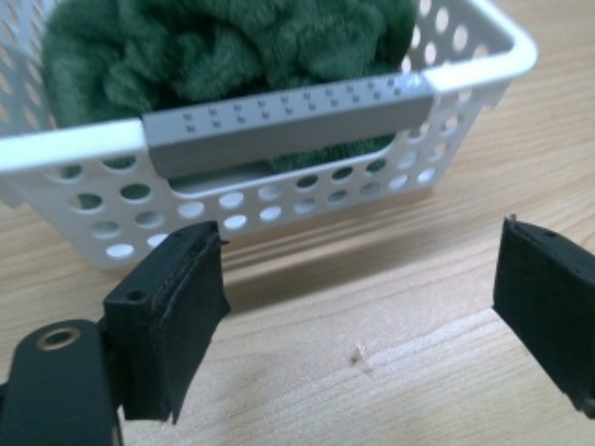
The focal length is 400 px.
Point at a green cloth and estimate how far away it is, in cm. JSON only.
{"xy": [142, 56], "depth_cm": 14.0}
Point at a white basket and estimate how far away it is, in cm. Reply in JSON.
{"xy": [43, 166], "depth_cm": 9.2}
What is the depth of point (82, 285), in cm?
15.5
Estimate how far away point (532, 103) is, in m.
0.235
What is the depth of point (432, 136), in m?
0.151
